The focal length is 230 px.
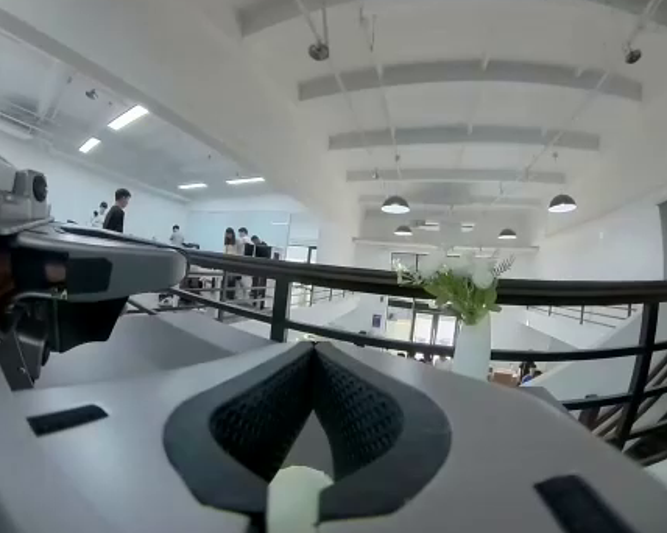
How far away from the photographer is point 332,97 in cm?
317.4

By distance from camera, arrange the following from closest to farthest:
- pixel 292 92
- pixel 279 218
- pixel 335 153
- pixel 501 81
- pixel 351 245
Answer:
pixel 501 81 → pixel 292 92 → pixel 335 153 → pixel 279 218 → pixel 351 245

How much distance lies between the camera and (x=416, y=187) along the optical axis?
238.16 inches

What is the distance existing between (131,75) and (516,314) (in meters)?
9.259

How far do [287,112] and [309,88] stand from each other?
21.19 inches

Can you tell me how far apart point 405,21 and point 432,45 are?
0.523 metres

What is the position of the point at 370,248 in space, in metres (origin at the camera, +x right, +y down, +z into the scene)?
(1.149, -0.550, 7.363)

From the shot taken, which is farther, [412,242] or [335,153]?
[412,242]

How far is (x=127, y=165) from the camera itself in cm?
462.3

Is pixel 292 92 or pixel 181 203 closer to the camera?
pixel 292 92

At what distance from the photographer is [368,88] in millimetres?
2782

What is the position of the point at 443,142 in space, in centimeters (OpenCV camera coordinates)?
(207.5, -223.4, 380.1)

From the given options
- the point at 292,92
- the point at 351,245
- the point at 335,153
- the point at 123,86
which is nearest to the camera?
the point at 123,86

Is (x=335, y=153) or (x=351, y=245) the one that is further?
(x=351, y=245)

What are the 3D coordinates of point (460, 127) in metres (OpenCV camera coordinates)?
(2.386, -2.484, 3.608)

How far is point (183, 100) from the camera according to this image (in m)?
1.570

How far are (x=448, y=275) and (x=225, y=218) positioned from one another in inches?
263.37

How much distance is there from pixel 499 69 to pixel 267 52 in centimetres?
312.7

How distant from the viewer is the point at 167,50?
122.4cm

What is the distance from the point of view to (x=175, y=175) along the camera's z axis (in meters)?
5.989

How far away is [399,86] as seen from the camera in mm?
2760

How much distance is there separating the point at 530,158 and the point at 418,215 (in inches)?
129.22

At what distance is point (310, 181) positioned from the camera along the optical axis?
430.8cm
